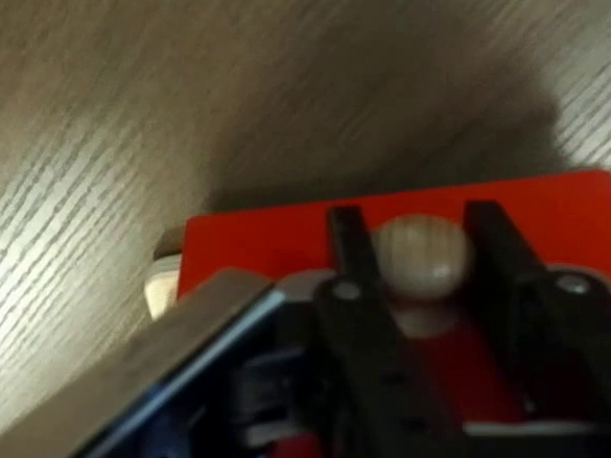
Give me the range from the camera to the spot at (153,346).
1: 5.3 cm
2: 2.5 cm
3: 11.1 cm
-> 3
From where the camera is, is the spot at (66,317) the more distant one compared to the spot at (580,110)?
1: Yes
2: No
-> 1
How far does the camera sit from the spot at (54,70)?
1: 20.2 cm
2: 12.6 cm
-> 1
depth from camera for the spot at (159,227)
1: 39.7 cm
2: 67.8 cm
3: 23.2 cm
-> 3
